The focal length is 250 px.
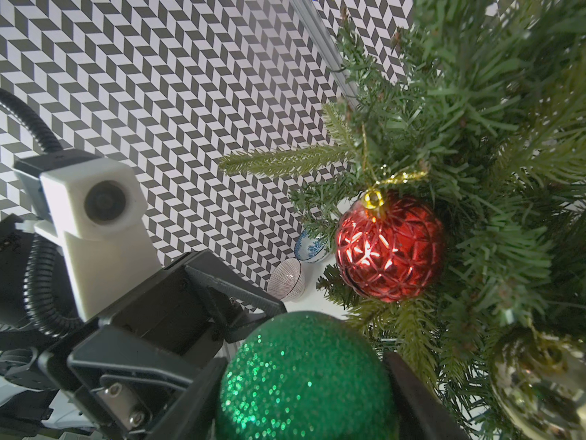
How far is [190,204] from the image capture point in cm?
62.3

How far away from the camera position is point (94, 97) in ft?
1.59

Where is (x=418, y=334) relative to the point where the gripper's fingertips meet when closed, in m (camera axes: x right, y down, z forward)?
(0.067, 0.005, 0.041)

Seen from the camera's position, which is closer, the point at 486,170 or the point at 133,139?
the point at 486,170

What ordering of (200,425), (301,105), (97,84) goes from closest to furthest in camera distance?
(200,425), (97,84), (301,105)

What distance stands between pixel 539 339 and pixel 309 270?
531 millimetres

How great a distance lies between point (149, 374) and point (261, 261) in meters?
0.65

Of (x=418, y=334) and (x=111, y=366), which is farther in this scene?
(x=418, y=334)

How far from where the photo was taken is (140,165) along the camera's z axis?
548mm

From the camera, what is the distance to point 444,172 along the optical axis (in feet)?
0.37

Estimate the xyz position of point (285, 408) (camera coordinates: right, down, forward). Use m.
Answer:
(-0.002, 0.046, 0.064)

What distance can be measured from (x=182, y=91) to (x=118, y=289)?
0.54m

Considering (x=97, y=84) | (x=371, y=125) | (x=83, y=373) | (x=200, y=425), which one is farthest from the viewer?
(x=97, y=84)

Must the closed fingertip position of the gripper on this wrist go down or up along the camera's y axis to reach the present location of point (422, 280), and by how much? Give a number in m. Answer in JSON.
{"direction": "up", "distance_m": 0.026}

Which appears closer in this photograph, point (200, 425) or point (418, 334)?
point (200, 425)

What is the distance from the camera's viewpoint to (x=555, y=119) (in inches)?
4.38

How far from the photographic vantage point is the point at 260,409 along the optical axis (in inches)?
2.54

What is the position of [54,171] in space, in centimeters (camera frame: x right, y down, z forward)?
(-11.3, -2.1, 11.1)

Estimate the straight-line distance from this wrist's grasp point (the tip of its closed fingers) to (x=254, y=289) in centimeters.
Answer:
5.9

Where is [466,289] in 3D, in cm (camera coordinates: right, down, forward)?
(8.0, 3.0, 11.7)

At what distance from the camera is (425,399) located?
0.07m

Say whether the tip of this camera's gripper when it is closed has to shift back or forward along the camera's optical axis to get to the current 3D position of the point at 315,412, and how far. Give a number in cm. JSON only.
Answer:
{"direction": "back", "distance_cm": 3.0}

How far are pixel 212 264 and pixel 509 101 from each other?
6.44 inches

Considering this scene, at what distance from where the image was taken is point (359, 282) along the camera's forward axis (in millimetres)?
127

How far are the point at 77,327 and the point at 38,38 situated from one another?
57.6 cm

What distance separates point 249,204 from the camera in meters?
0.70

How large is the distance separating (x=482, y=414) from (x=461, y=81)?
19.6 centimetres
